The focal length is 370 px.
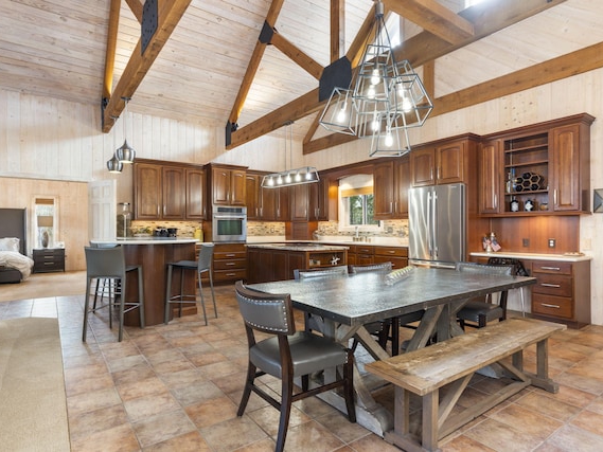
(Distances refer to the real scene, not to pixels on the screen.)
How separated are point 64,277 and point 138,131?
436 centimetres

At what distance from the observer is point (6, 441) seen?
6.77 feet

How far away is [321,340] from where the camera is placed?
7.46 feet

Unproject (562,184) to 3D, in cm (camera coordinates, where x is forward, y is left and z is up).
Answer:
(441, -318, 50)

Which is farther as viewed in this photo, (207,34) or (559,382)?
(207,34)

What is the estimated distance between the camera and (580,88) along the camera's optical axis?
4442 mm

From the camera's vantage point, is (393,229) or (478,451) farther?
(393,229)

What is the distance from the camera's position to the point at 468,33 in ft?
11.7

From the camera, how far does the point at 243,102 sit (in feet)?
24.5

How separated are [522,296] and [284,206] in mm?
5273

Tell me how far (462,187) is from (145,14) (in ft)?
14.7

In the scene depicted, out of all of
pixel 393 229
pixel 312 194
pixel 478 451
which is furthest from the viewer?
pixel 312 194

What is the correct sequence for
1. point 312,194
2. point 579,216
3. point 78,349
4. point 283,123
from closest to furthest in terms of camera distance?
point 78,349, point 579,216, point 283,123, point 312,194

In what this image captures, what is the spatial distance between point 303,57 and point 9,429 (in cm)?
547

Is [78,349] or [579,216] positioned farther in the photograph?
[579,216]

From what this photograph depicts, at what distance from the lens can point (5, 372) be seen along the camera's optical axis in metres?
3.03

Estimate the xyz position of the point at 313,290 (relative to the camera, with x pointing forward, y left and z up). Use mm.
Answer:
(2583, -83, -456)

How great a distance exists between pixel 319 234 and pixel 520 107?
4892 mm

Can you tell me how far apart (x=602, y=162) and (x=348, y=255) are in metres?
4.06

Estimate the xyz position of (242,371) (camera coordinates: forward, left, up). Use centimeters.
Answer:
(306, 49, -121)

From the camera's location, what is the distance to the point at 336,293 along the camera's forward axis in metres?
2.46

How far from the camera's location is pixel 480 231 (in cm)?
535

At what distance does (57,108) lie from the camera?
6.51 metres
